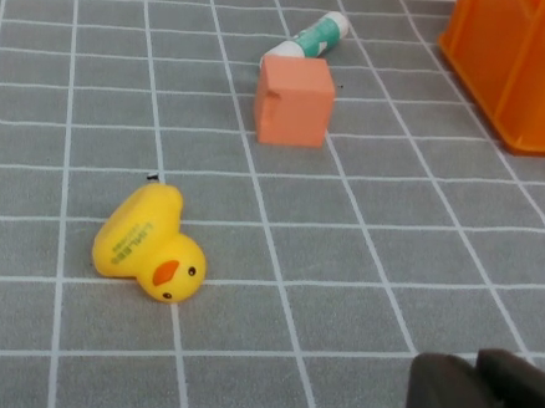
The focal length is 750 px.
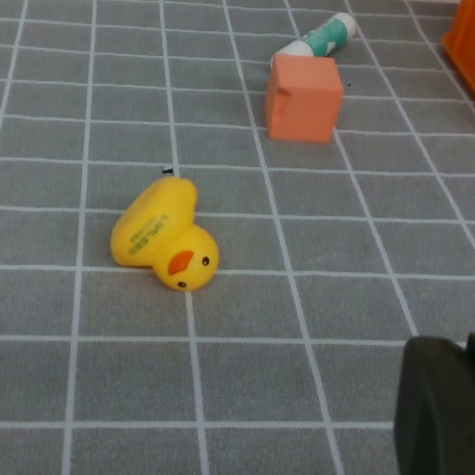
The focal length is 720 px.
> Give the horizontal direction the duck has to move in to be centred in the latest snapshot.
right
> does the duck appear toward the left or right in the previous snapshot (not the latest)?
left
